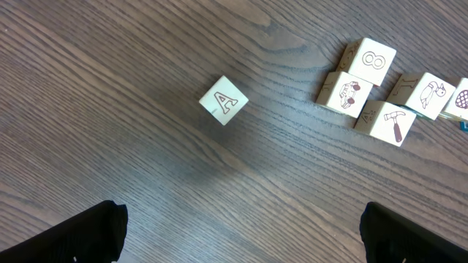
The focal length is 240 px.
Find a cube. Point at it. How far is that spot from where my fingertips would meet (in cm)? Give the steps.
Where the fingertips would meet: pixel (232, 216), depth ≈ 9.5 cm
Cube: pixel (224, 100), depth ≈ 19.3 cm
Ahead = object depth - fingertip depth = 19.3 - 9.5 = 9.8 cm
Right of the fingertips ≈ -0.7 cm
Down from the fingertips ≈ -6.0 cm
Straight-line distance = √(ahead² + right² + down²) = √(9.8² + (-0.7)² + (-6.0)²) = 11.5 cm
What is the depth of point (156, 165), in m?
0.235
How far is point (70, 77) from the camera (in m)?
0.218
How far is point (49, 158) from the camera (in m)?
0.233
